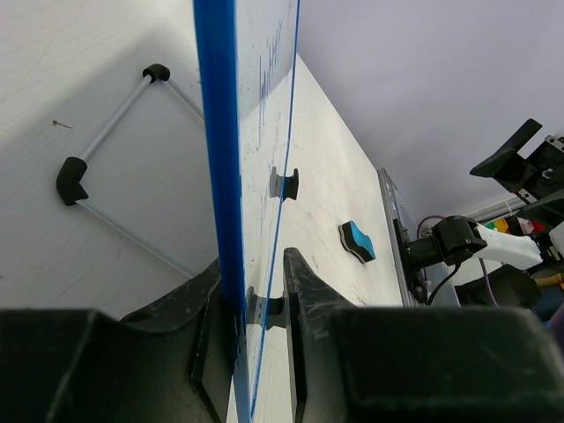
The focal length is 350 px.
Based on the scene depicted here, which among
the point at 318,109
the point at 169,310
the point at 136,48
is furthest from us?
the point at 318,109

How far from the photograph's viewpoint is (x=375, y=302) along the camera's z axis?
485 millimetres

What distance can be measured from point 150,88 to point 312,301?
0.779 ft

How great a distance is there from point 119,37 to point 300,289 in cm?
25.4

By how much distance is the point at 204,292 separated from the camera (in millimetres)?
94

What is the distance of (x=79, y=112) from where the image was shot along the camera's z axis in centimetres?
20.0

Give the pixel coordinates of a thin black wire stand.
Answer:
(70, 181)

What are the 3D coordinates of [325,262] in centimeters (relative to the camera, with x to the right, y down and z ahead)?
(5.8, 5.5, 40.1)

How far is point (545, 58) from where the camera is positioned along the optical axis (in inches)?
28.50

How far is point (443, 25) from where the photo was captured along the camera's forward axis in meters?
0.70

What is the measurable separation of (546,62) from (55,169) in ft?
3.06

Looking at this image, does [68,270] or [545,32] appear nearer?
[68,270]

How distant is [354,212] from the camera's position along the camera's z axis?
0.58 metres

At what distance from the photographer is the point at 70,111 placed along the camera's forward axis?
195 mm

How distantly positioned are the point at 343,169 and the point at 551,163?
0.31 metres

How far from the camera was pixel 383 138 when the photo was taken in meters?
0.89

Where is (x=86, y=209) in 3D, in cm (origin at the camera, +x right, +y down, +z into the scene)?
(-9.8, -0.3, 17.9)

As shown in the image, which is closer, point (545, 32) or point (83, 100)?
point (83, 100)
